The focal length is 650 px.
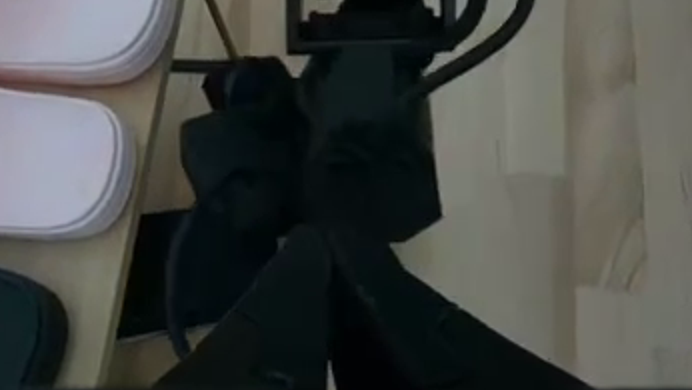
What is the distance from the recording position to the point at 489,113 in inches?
20.16

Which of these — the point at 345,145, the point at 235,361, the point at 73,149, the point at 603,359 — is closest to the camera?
the point at 235,361

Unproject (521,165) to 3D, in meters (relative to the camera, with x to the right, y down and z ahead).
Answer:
(0.128, -0.023, 0.499)

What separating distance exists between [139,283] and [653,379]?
351 millimetres

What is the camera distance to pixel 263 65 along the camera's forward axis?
0.430 m

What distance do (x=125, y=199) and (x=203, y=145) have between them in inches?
2.03

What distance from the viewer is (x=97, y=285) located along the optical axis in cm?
33.9

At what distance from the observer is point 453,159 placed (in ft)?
1.651

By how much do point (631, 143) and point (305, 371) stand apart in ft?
1.602

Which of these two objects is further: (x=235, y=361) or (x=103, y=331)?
(x=103, y=331)

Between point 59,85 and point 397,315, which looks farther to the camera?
point 59,85

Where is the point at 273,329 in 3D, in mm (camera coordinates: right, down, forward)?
(-8, 14, 70)

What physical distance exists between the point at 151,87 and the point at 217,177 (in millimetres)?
77

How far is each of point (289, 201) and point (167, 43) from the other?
0.120 meters

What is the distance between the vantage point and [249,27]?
1.811ft

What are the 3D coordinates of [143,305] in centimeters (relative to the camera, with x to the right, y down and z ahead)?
(-14.6, 7.9, 45.7)

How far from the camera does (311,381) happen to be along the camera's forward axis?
61 millimetres

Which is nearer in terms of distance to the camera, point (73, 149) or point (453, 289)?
point (73, 149)

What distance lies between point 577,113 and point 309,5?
0.273 meters

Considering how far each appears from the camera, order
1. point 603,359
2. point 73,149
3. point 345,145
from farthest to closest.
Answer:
point 603,359
point 73,149
point 345,145

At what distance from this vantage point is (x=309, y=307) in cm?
7.6

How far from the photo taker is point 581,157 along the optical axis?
0.499 metres

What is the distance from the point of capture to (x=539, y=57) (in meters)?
0.525
